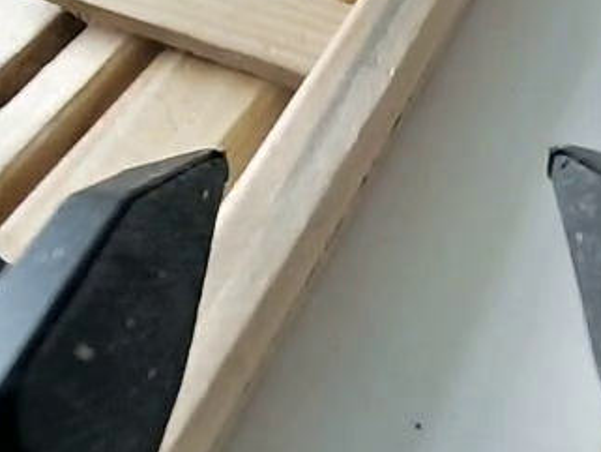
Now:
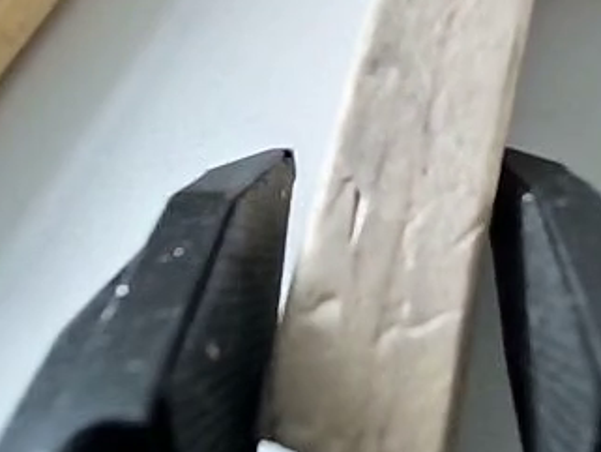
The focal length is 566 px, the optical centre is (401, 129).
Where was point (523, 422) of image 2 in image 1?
on the gripper
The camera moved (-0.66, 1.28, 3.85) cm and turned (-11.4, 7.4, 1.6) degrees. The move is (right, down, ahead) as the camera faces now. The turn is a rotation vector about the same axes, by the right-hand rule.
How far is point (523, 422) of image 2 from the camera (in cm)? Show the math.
In image 1: it moves with the camera, so can't triangulate
Estimated depth: about 7.3 cm
